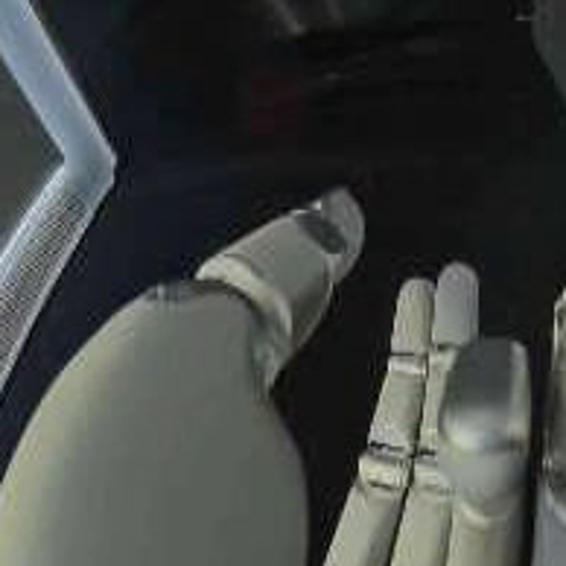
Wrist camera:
estimated depth of pixel 1,97: 1.47 metres.
camera depth of pixel 36,237: 1.67 metres.
pixel 24,293 → pixel 1,252 length: 0.19 metres.
sensor-to-pixel 42,223 distance: 1.69 metres.
